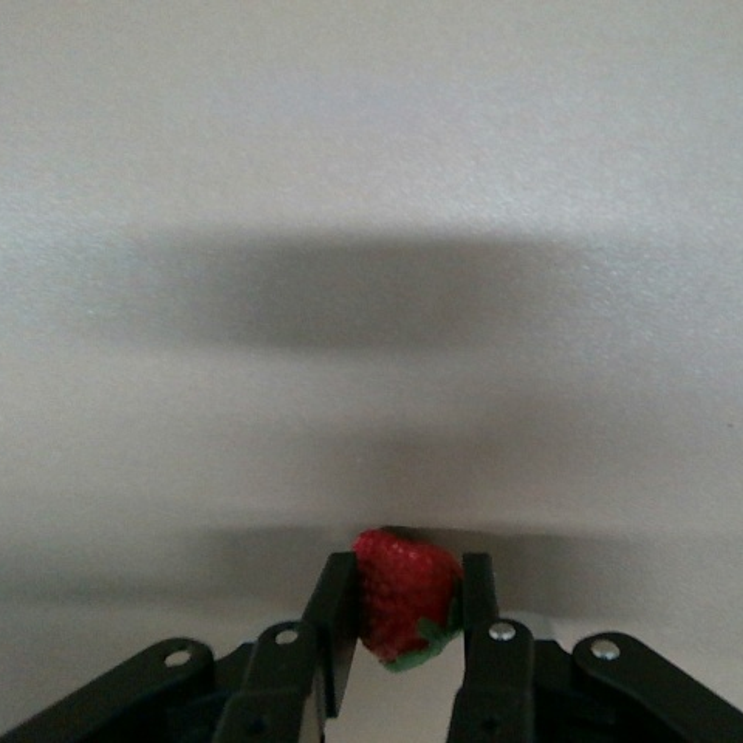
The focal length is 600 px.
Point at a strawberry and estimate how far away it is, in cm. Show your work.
Location: (409, 579)
Edge pixels: (406, 539), (417, 664)
Size in the image = √((417 - 406)² + (664 - 539)²) = 125 px
Actual size ≈ 3.0 cm
Distance = focal length × actual size / size in the image = 600 × 3.0 / 125 = 14.4 cm
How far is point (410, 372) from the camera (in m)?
0.161
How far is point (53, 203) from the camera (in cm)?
16.1
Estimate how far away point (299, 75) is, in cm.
15.1
